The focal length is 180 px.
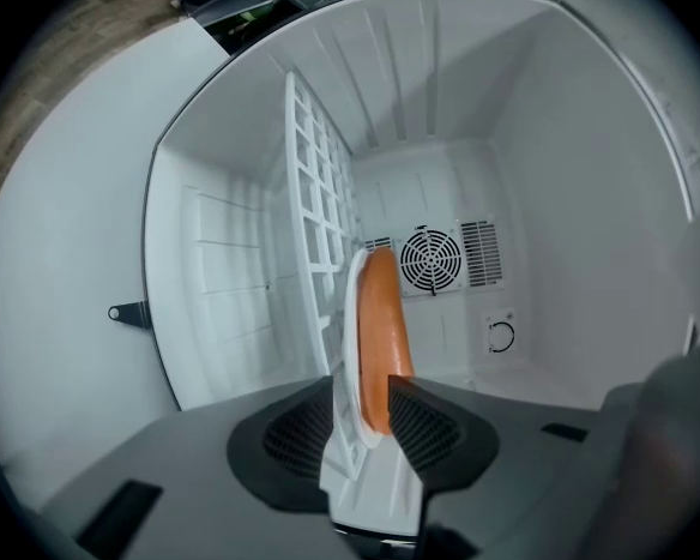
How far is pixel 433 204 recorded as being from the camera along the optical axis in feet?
0.745

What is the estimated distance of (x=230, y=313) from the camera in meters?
0.214

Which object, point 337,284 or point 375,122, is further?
point 375,122

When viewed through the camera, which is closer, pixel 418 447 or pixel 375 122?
pixel 418 447

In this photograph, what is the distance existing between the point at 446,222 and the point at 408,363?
0.627 feet

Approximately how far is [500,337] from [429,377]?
121 millimetres

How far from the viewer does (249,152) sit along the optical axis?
0.638ft

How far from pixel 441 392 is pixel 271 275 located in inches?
11.54

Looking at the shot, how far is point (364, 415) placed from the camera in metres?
0.126

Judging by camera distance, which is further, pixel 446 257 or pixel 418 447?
pixel 446 257

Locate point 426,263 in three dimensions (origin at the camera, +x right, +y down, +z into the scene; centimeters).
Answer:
(10.3, -2.3, 23.3)

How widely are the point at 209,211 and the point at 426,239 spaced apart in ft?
0.952

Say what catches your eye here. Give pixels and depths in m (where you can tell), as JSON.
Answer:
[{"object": "round fan grille", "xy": [429, 259], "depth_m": 0.231}, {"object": "white wire shelf", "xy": [313, 206]}, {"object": "white plate", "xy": [352, 377], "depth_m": 0.124}]

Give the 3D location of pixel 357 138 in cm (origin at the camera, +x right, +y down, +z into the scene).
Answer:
(0.8, -18.9, 20.8)

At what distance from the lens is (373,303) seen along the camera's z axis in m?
0.152

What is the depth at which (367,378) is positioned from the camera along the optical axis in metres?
0.134

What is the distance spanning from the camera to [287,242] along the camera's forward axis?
301mm

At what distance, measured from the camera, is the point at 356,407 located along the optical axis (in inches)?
4.68
